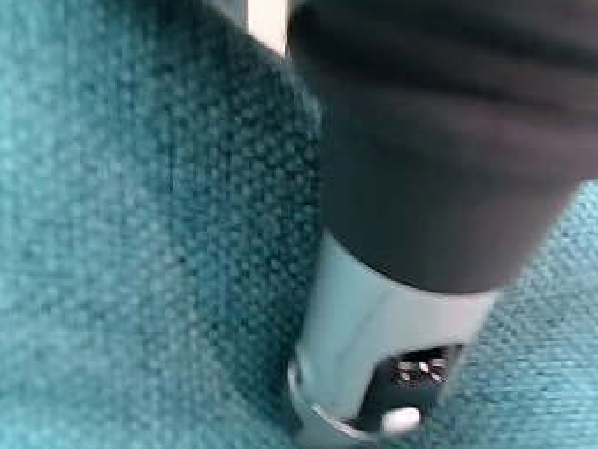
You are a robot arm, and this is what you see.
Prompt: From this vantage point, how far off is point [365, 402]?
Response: It's about 9.5 cm away.

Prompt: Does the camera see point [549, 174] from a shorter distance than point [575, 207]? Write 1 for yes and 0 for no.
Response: 1

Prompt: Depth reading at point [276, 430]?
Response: I'd estimate 10.2 cm.

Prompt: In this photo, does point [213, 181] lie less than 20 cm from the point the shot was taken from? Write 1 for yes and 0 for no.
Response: 1

